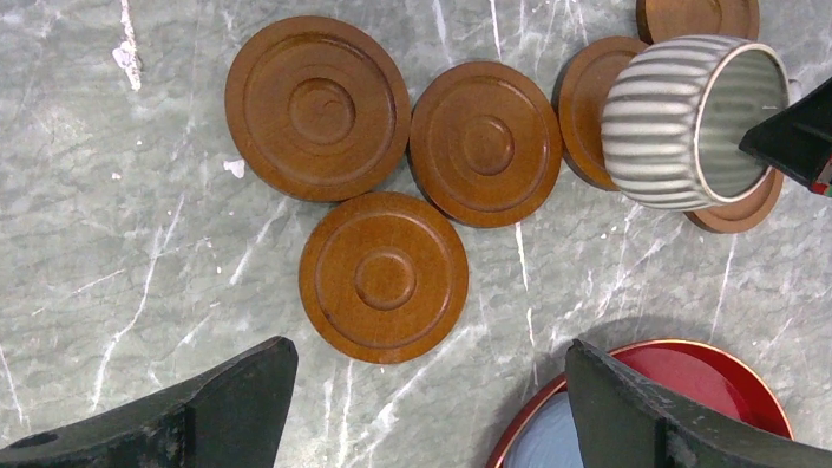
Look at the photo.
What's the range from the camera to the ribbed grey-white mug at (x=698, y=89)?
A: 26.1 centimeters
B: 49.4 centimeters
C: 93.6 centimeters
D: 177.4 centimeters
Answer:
A
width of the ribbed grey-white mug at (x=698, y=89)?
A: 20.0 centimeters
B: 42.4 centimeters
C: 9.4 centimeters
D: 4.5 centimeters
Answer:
C
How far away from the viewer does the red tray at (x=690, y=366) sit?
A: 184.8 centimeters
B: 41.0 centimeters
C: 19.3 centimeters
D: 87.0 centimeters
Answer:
B
